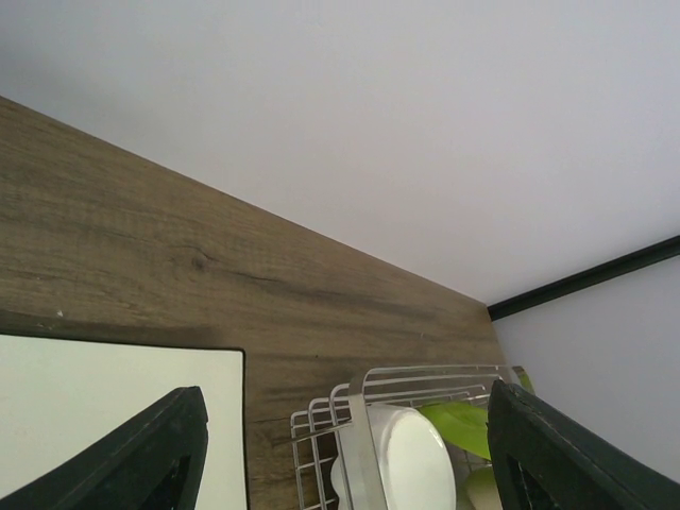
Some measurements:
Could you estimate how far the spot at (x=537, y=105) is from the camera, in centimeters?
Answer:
39.7
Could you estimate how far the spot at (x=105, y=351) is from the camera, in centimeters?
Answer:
26.0
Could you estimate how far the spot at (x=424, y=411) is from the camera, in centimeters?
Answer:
47.6
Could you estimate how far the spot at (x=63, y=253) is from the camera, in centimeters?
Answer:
28.1
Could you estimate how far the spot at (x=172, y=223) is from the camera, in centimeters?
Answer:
36.4
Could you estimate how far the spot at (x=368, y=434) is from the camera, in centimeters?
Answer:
28.0
